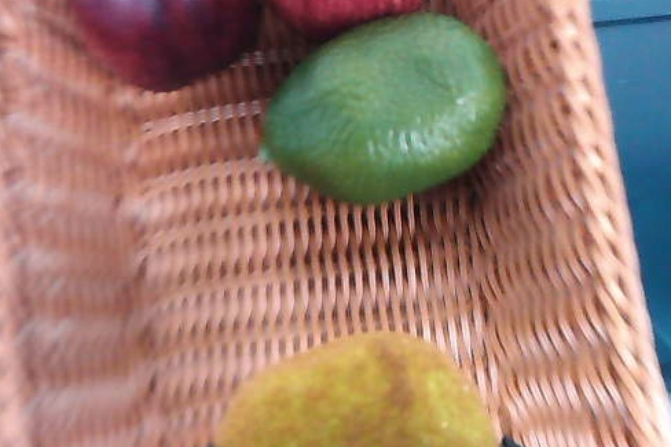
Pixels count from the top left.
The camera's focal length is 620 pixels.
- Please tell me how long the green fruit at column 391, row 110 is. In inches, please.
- Approximately 3.2 in
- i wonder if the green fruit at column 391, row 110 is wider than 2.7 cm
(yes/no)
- Yes
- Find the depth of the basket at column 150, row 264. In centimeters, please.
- Approximately 23.7 cm
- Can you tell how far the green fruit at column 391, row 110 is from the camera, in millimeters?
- Approximately 196 mm
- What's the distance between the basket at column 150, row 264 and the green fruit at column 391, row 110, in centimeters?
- Approximately 10.8 cm
